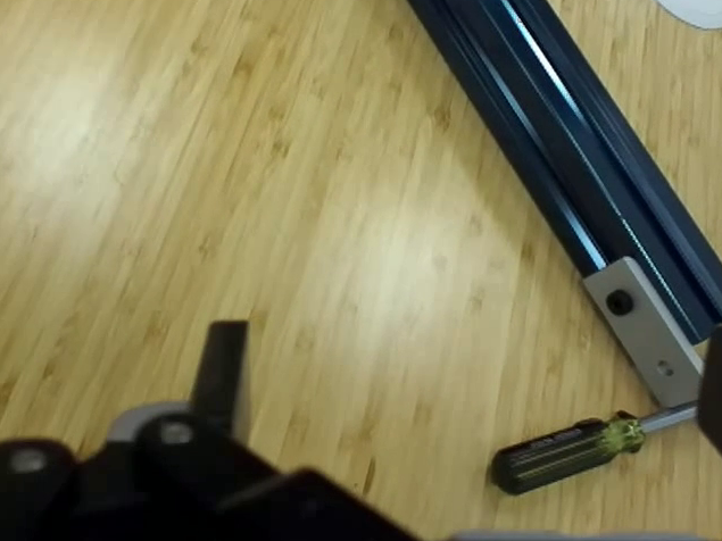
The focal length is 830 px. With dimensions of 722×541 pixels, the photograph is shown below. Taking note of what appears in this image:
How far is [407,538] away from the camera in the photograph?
3.50 inches

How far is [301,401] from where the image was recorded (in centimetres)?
36.7

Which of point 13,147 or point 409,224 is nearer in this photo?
point 13,147

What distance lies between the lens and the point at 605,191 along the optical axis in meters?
0.422

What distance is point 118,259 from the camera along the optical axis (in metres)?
0.355

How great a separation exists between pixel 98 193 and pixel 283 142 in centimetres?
9.6

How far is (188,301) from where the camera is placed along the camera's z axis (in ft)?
1.186

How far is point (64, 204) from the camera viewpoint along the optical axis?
353mm

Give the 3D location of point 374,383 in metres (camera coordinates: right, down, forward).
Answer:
(0.006, 0.052, 0.385)

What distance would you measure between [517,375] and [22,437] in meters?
0.231

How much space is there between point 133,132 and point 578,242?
9.17 inches

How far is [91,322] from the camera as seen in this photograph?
0.341m

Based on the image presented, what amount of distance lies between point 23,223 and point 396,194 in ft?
0.595

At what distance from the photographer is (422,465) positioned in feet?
1.249

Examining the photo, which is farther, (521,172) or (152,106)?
(521,172)

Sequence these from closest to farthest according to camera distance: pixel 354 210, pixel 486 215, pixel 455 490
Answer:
pixel 455 490 < pixel 354 210 < pixel 486 215

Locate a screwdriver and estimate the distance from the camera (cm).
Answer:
(564, 454), 38.5 cm

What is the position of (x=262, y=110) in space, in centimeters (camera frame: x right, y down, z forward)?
(-5.0, -8.0, 41.2)
